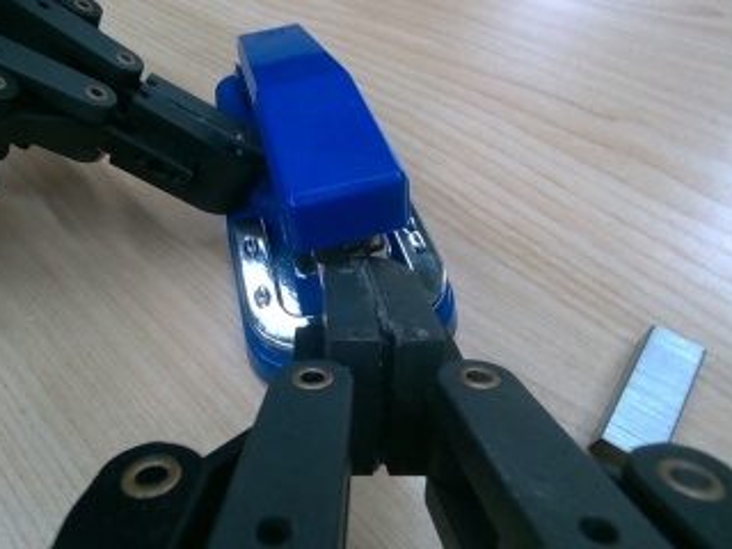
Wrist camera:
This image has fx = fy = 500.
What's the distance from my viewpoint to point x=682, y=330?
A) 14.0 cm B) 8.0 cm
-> A)
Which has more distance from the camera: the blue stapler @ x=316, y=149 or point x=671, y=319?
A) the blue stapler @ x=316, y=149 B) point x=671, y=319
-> B)
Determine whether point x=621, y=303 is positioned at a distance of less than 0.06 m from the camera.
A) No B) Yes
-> A)
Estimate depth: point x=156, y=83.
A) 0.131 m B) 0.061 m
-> A)
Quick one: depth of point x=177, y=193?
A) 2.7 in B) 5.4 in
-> B)
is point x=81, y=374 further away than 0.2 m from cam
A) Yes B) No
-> B)
